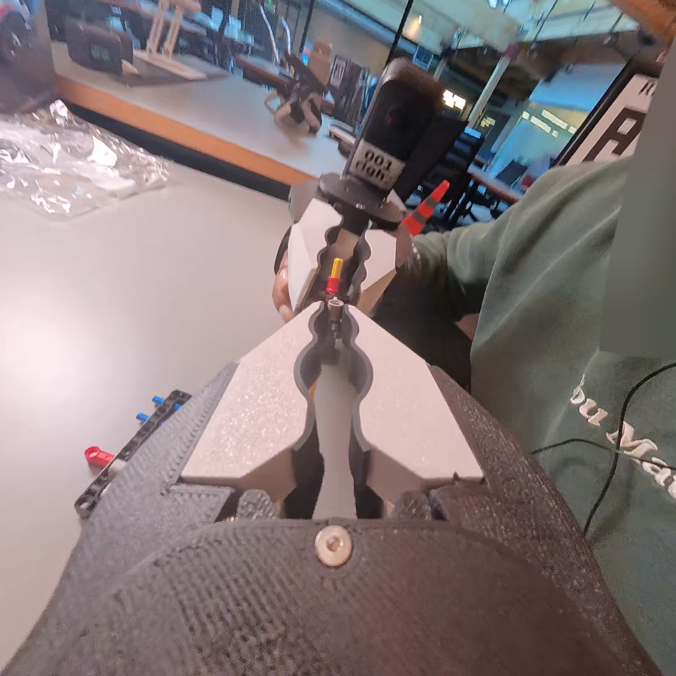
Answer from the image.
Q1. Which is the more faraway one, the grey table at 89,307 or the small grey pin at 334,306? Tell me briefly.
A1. The grey table is the farther one.

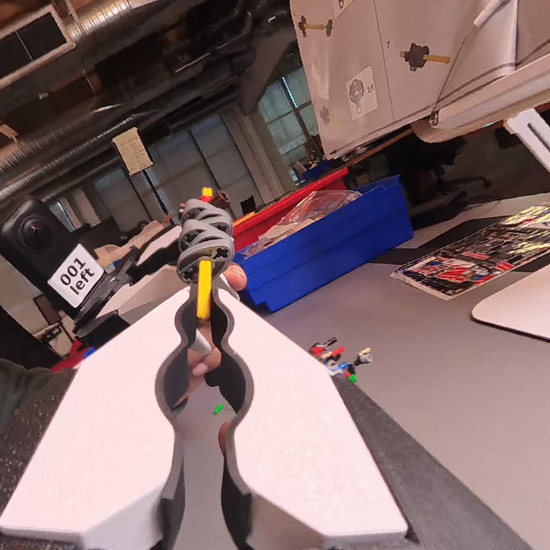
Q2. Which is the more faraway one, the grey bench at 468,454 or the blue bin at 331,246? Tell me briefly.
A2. The blue bin is the farther one.

